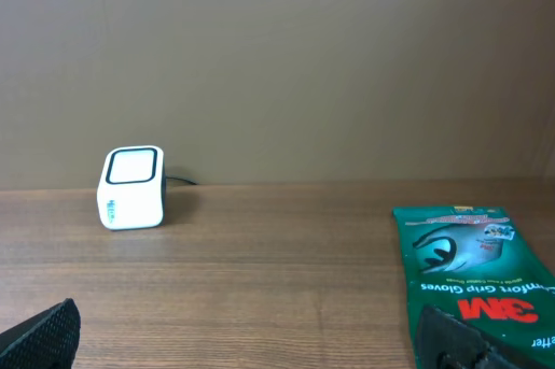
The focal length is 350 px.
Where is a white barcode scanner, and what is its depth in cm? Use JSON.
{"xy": [133, 179], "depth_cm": 50.8}
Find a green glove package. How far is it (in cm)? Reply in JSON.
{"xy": [474, 270], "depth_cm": 37.3}
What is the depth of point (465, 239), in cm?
42.1
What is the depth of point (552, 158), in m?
0.621
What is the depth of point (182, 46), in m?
0.545
